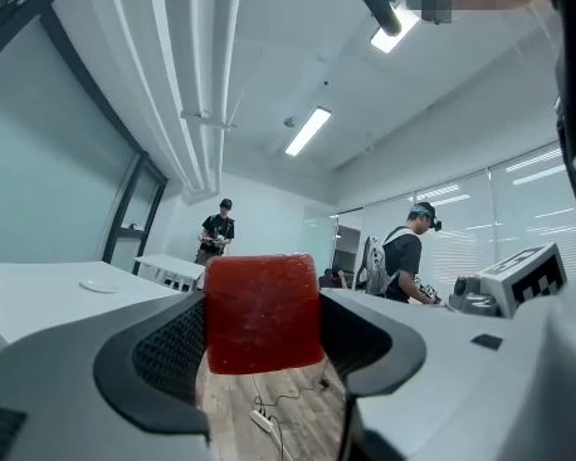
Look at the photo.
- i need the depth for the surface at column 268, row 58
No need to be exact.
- From the viewpoint of this photo, the surface at column 268, row 58 is 67 inches away.
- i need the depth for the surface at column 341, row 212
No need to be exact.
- From the viewpoint of this photo, the surface at column 341, row 212 is 173 inches away.
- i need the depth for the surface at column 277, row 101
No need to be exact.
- From the viewpoint of this photo, the surface at column 277, row 101 is 98 inches away.
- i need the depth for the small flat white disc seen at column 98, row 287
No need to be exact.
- From the viewpoint of this photo, the small flat white disc seen at column 98, row 287 is 23 inches away.
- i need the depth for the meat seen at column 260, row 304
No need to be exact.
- From the viewpoint of this photo, the meat seen at column 260, row 304 is 4 inches away.
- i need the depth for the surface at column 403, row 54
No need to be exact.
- From the viewpoint of this photo, the surface at column 403, row 54 is 56 inches away.
